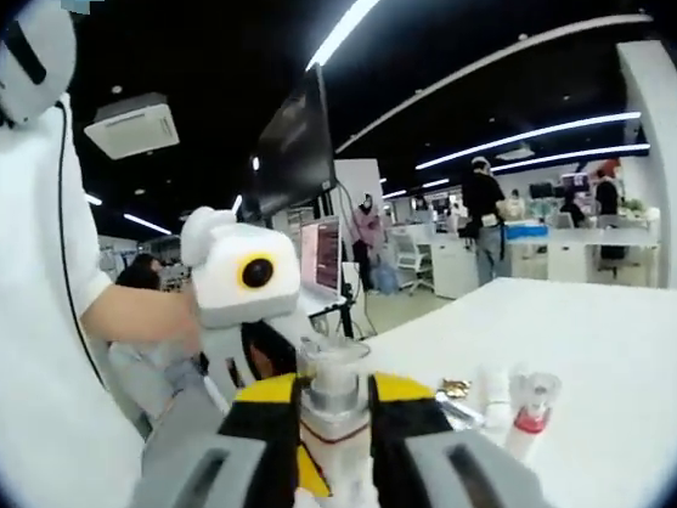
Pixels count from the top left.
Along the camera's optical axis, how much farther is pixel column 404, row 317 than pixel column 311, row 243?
~1.735 m

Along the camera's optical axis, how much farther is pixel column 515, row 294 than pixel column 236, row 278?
~0.653 m

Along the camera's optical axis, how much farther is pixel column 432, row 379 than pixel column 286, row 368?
~0.287 m

